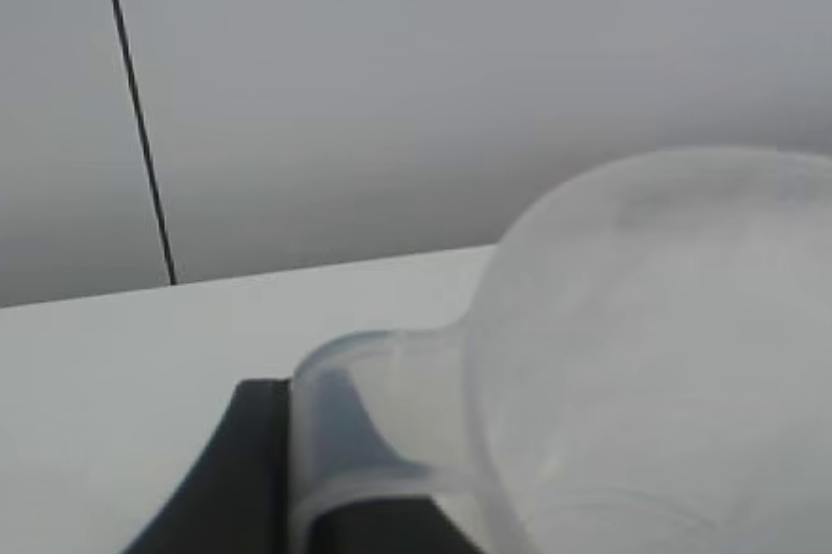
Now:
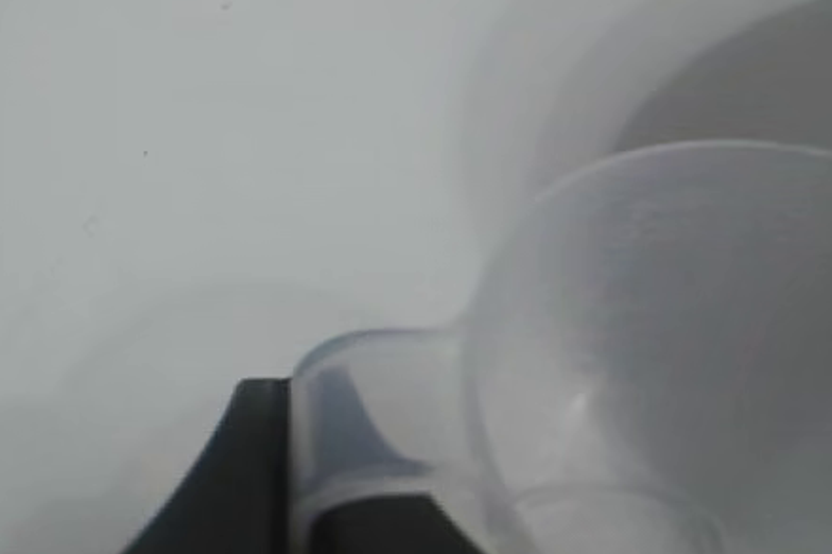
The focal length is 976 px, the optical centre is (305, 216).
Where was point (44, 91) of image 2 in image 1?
hidden
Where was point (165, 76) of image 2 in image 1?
hidden
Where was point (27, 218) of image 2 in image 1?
out of view
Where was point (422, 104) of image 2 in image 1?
out of view
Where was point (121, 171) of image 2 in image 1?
out of view
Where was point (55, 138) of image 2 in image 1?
out of view
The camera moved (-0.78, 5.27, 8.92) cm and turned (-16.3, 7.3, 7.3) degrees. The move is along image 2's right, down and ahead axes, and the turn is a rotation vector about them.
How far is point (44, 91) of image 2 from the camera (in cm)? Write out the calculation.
Match in image 1: hidden, so can't triangulate
Estimated depth ≈ 27.3 cm
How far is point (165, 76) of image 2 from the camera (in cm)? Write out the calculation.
Match in image 1: hidden, so can't triangulate
Estimated depth ≈ 27.0 cm
